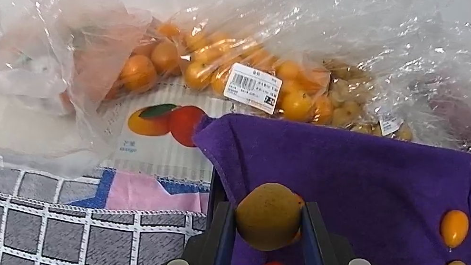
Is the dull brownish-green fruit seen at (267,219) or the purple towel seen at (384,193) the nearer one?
The dull brownish-green fruit is the nearer one.
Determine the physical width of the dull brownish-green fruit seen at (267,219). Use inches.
That'd be about 1.0 inches.
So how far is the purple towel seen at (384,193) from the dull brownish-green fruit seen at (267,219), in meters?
Estimated: 0.206 meters.
